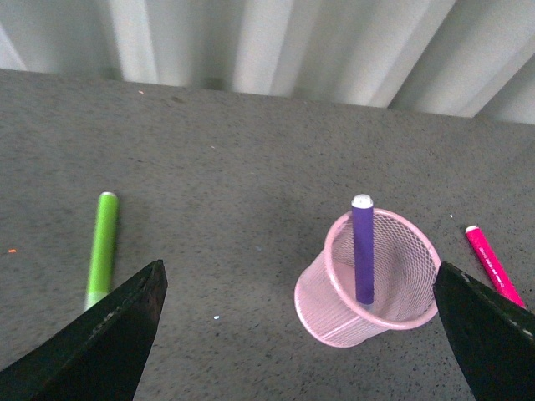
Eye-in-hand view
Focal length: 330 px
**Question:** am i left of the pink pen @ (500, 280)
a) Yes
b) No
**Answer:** a) Yes

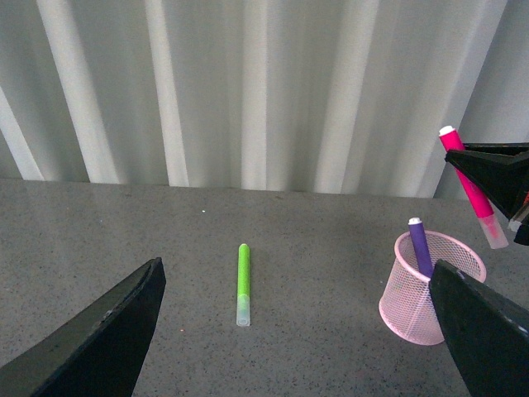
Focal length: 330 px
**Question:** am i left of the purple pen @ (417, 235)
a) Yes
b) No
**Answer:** a) Yes

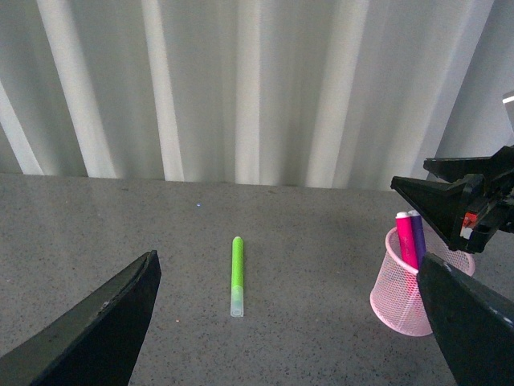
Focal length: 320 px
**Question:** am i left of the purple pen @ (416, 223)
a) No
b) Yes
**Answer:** b) Yes

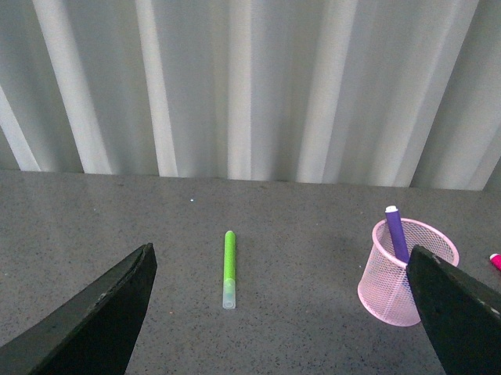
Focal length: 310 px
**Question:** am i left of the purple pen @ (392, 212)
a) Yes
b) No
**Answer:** a) Yes

